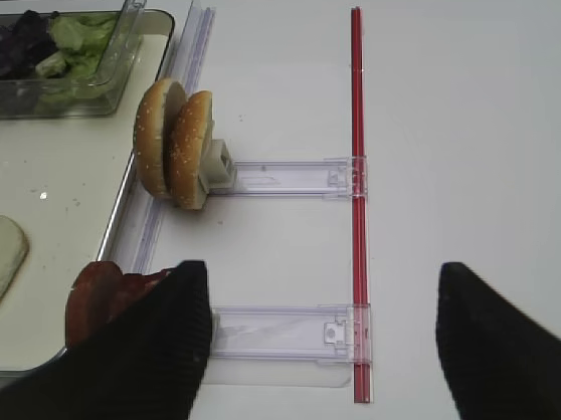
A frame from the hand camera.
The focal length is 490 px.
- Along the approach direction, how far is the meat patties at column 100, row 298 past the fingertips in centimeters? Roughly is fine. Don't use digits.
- fourteen centimetres
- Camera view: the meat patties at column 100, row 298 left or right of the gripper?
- left
